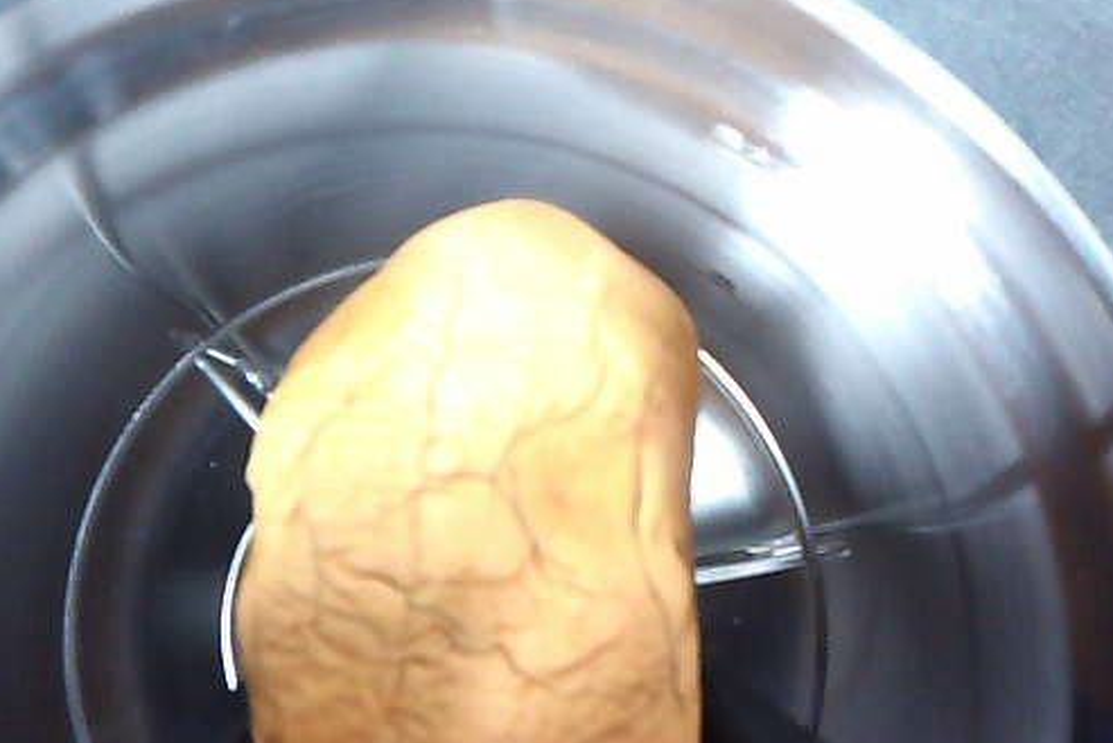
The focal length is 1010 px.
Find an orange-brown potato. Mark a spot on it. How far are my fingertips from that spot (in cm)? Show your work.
Where the fingertips would meet: at (488, 695), depth ≈ 12.3 cm
Orange-brown potato: at (475, 637), depth ≈ 9.1 cm
Ahead = object depth - fingertip depth = 9.1 - 12.3 = -3.2 cm
Right of the fingertips ≈ -0.1 cm
Down from the fingertips ≈ -1.3 cm
Straight-line distance = √(ahead² + right² + down²) = √((-3.2)² + (-0.1)² + (-1.3)²) = 3.5 cm
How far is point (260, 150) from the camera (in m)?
0.158
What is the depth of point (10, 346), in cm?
14.6
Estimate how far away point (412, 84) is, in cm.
15.8
